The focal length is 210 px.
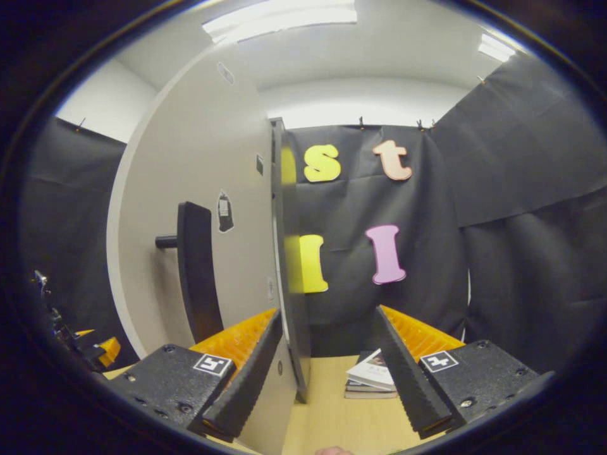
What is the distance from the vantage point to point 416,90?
35.35 inches

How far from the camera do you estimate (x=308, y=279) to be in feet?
2.944

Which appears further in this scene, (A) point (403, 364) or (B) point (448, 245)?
(B) point (448, 245)

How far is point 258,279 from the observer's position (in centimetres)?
32.6

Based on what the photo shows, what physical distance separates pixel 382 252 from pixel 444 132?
0.759 m

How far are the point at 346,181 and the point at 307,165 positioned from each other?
224mm

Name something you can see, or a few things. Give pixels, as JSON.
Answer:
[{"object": "cabinet door", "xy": [200, 208]}]

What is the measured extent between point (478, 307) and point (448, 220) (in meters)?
0.491

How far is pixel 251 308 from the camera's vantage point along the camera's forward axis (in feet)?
0.915

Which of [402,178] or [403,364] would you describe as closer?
[403,364]

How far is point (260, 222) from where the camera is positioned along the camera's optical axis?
0.367 metres

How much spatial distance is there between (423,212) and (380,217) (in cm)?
20.7

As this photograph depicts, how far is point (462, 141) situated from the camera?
2.002ft

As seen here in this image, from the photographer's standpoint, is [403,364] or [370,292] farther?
[370,292]

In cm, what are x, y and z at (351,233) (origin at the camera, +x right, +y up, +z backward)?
(21.5, -3.1, -89.1)

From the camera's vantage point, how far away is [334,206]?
93.7cm

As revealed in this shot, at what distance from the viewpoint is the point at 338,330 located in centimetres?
82.6

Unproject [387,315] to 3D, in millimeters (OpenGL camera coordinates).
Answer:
(58, -70, -120)
